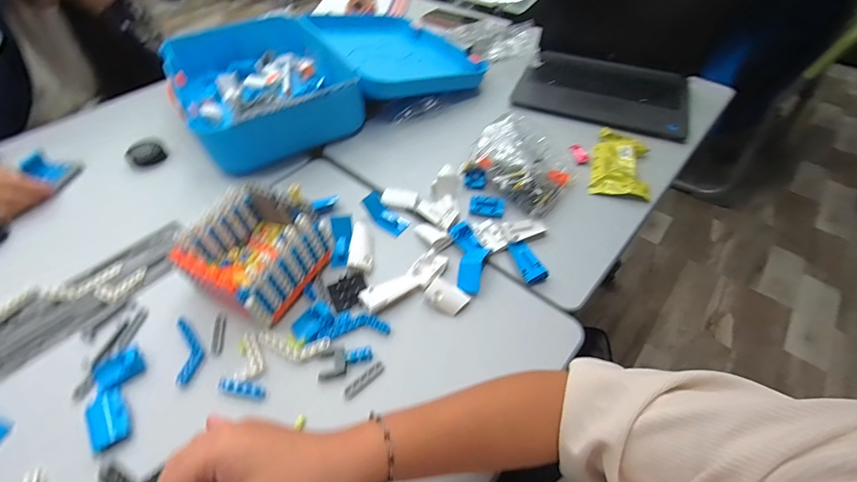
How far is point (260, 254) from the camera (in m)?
0.420
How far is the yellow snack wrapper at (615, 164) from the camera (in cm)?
61.2
